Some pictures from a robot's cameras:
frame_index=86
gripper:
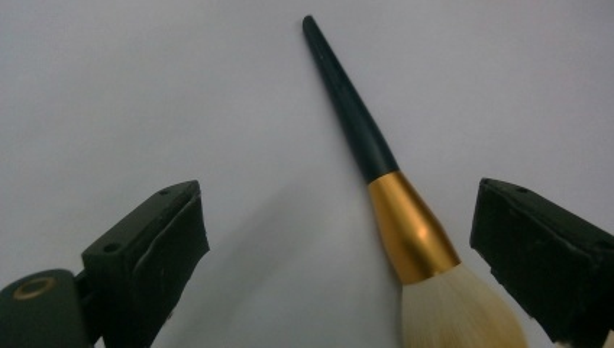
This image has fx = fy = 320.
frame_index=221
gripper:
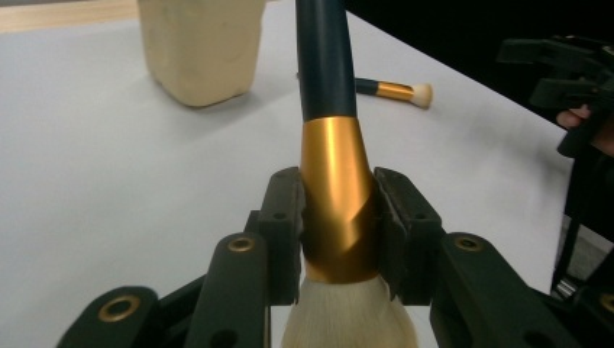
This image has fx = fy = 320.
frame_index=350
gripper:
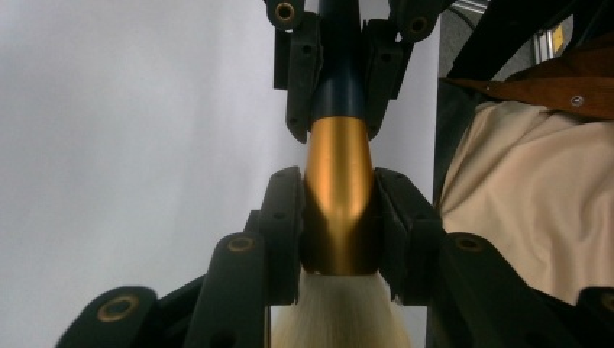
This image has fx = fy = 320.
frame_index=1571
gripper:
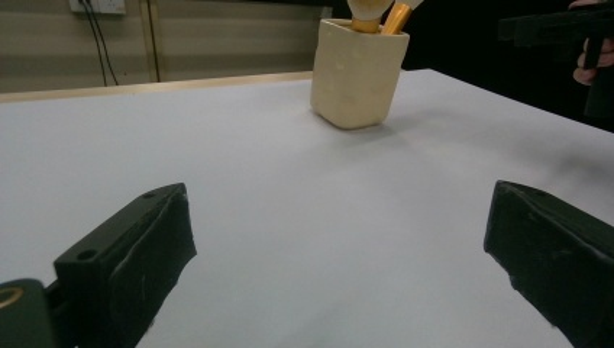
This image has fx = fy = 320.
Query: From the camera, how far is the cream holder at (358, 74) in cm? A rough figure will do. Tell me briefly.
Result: It's roughly 33 centimetres from the lens.
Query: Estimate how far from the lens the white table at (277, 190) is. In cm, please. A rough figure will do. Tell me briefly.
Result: It's 26 centimetres away.
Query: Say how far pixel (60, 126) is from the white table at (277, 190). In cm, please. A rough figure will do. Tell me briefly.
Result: Roughly 22 centimetres in a straight line.
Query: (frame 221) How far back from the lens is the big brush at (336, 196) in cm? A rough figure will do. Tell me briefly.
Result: Somewhere near 8 centimetres.
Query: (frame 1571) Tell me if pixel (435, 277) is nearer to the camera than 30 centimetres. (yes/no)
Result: yes
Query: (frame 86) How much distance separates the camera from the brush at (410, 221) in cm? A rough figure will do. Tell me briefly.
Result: 13 centimetres, roughly.
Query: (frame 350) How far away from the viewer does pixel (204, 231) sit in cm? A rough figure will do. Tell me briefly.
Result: That's 16 centimetres.
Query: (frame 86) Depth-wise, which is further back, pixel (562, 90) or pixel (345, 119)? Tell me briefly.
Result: It would be pixel (562, 90).
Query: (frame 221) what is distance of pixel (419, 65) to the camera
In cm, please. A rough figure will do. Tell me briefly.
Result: I'd estimate 49 centimetres.
